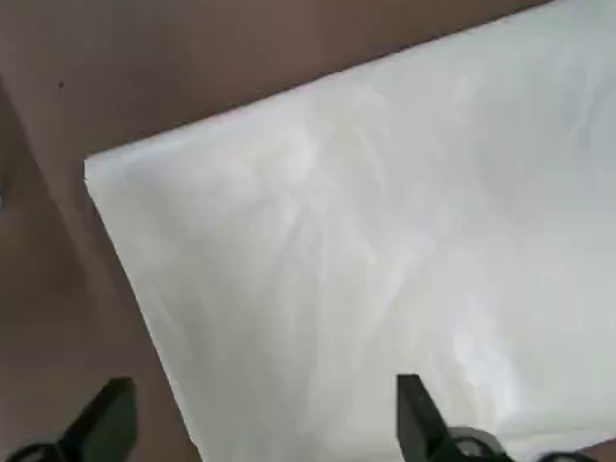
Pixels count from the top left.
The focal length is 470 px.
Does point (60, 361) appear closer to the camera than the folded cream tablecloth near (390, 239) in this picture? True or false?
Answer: False.
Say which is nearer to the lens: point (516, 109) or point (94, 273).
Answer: Point (516, 109).
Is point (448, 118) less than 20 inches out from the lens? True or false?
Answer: True.
